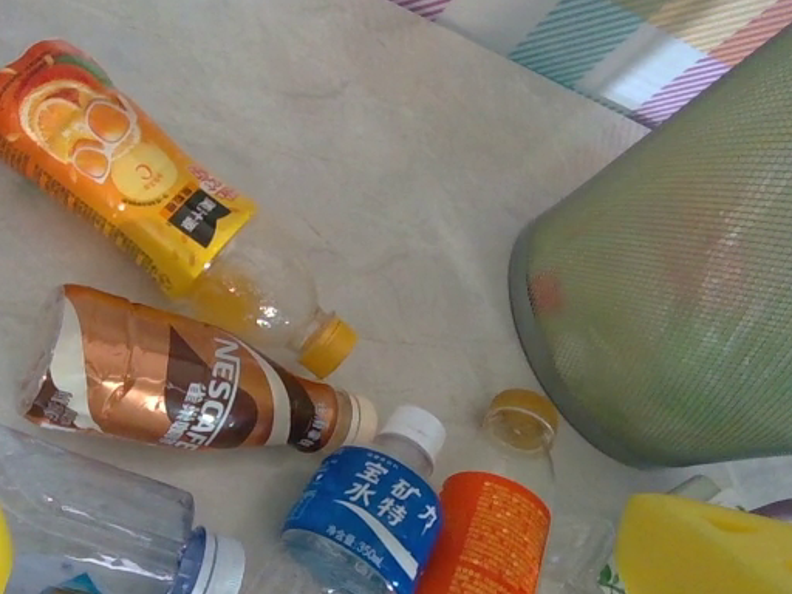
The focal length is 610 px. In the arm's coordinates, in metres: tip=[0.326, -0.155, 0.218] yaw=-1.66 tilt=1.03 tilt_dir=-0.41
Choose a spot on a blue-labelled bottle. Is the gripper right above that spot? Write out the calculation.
Blue-labelled bottle: at (358, 535)
Where the gripper would land: (103, 585)
Gap right in the image ≈ 0.096 m
Gap up in the image ≈ 0.021 m
Image right, in the arm's axes = (cos(yaw), sin(yaw)) = (cos(-1.66), sin(-1.66)) = (-0.089, -0.996)
Image up, in the arm's axes = (-sin(yaw), cos(yaw)) = (0.996, -0.089)
Move = gap right × image right + gap up × image up = 0.096 × (-0.089, -0.996) + 0.021 × (0.996, -0.089) = (0.012, -0.097) m
Target = tip + move = (0.326, -0.155) + (0.012, -0.097) = (0.338, -0.252) m
Length of the move = √(0.012² + (-0.097)²) = 0.098 m
Lined up (within 0.02 m)? 0.098 ≥ 0.02, so no
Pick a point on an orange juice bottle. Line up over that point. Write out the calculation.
Orange juice bottle: at (53, 118)
Where the gripper would land: (103, 585)
Gap right in the image ≈ -0.054 m
Gap up in the image ≈ 0.183 m
Image right, in the arm's axes = (cos(yaw), sin(yaw)) = (cos(-1.66), sin(-1.66)) = (-0.089, -0.996)
Image up, in the arm's axes = (-sin(yaw), cos(yaw)) = (0.996, -0.089)
Move = gap right × image right + gap up × image up = -0.054 × (-0.089, -0.996) + 0.183 × (0.996, -0.089) = (0.187, 0.037) m
Target = tip + move = (0.326, -0.155) + (0.187, 0.037) = (0.513, -0.118) m
Length of the move = √(0.187² + 0.037²) = 0.191 m
Lined up before moving (within 0.02 m)? 0.191 ≥ 0.02, so no
